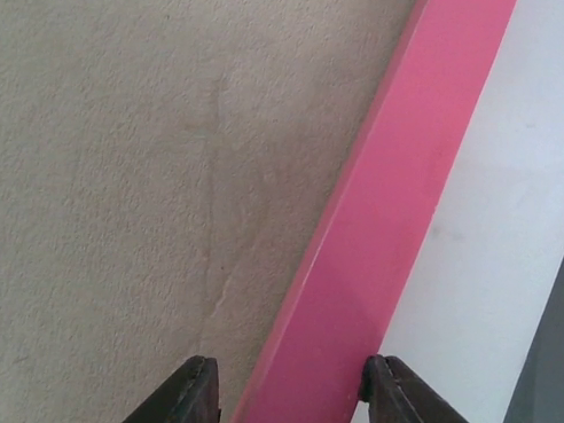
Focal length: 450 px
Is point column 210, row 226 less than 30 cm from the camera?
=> Yes.
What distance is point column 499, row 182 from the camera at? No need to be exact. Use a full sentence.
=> In camera coordinates, point column 499, row 182 has a depth of 12 cm.
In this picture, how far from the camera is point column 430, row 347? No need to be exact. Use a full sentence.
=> Point column 430, row 347 sits 11 cm from the camera.
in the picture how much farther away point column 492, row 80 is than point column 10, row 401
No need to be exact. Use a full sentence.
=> Point column 492, row 80 is farther from the camera than point column 10, row 401 by 2 cm.
